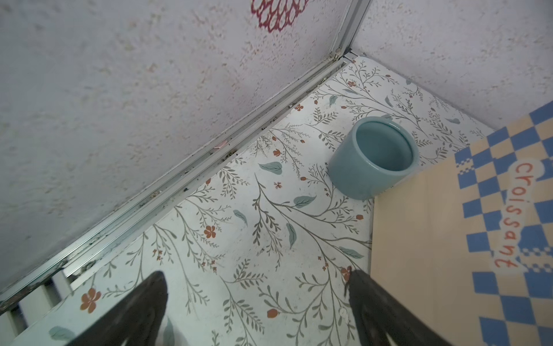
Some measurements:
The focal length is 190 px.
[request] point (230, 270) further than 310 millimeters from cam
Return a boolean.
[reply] False
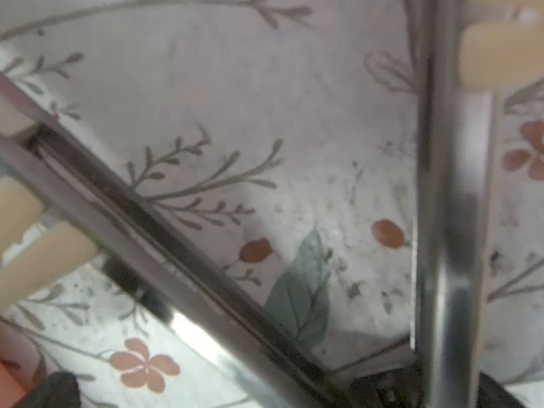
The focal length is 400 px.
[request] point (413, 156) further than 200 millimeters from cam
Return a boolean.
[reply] False
